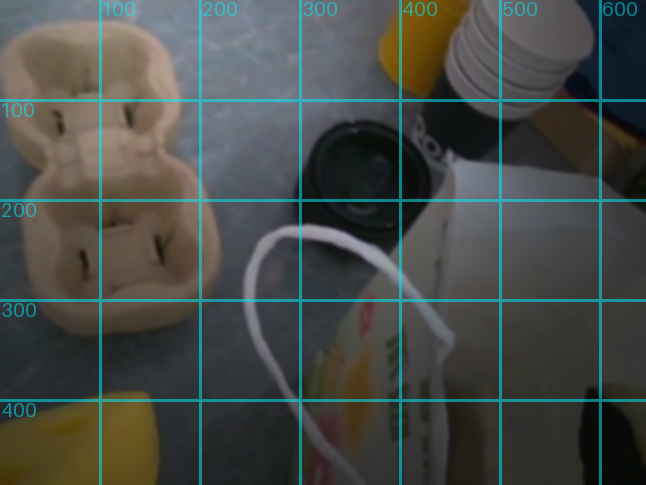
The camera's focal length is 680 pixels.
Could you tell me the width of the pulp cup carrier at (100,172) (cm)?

9.1

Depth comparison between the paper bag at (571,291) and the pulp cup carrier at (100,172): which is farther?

pulp cup carrier

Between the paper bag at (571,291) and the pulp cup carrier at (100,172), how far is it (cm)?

27.7

